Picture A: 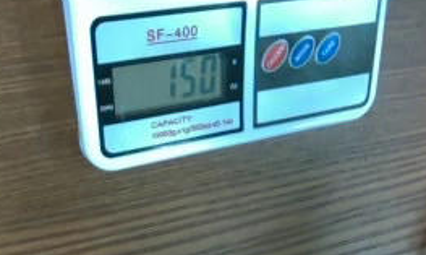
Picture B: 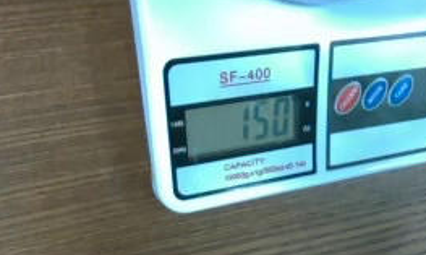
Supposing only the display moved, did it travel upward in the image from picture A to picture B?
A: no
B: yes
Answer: A
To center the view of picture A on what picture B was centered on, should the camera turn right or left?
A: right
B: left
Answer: B
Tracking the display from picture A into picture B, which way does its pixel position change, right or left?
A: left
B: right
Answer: B
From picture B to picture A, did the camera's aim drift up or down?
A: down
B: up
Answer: A
